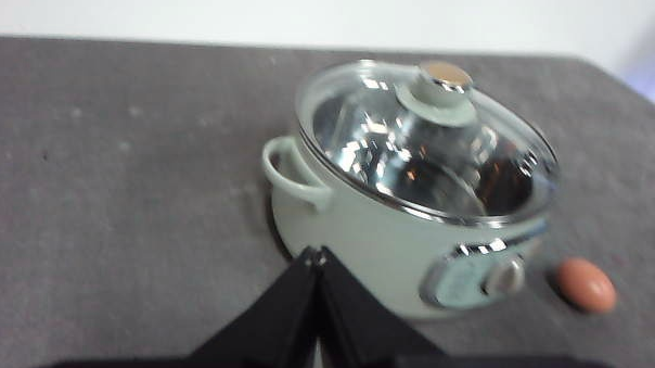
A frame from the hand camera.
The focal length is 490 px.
(1) If the egg seen at (583,282) tows the lid behind it, which way is the pair heading in the image, right or left?
Solution: right
(2) Trimming the picture from its left side, which would disappear sooner: the egg seen at (583,282) or the lid?
Solution: the lid
